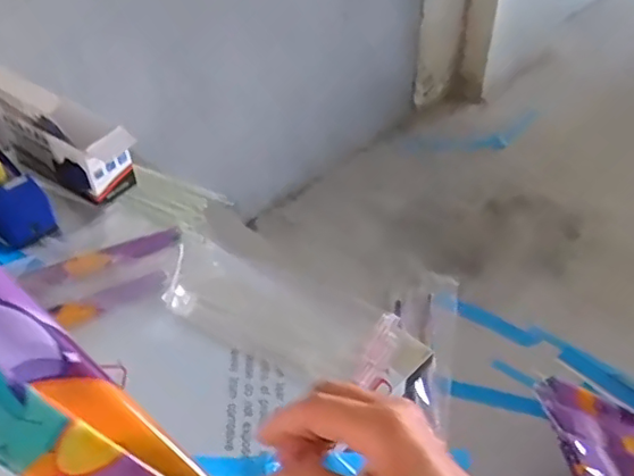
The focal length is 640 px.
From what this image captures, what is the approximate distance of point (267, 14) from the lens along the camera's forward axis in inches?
57.75

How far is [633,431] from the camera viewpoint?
1028mm

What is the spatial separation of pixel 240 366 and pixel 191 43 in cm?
95.3

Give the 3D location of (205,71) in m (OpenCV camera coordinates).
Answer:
(-0.257, -0.380, 1.515)

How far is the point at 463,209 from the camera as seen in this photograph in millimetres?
1655

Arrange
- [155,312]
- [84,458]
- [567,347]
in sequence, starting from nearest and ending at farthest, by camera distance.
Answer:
[84,458], [155,312], [567,347]

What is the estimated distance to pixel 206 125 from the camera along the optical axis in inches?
62.51

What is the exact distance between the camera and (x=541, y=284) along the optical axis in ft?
4.909

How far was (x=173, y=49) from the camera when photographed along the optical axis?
4.874ft

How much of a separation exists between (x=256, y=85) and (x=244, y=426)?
40.45 inches

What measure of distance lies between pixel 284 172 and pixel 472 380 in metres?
0.720

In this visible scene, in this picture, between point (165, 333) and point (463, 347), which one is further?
point (463, 347)

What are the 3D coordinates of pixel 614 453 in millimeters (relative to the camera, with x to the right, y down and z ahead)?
(484, 351, 1004)

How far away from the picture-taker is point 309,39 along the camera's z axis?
1.529 metres

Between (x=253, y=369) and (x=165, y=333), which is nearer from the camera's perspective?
(x=253, y=369)

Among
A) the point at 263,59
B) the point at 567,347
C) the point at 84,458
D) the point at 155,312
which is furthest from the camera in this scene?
the point at 263,59

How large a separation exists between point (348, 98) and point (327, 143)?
0.123 metres

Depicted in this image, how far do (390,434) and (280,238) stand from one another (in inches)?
49.43

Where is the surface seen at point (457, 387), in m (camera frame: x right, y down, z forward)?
(0.274, 0.294, 1.219)

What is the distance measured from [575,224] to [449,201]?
31.1 centimetres

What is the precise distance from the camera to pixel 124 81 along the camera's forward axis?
59.22 inches

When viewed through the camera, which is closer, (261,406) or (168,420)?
(261,406)

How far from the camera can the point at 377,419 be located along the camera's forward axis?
12.67 inches
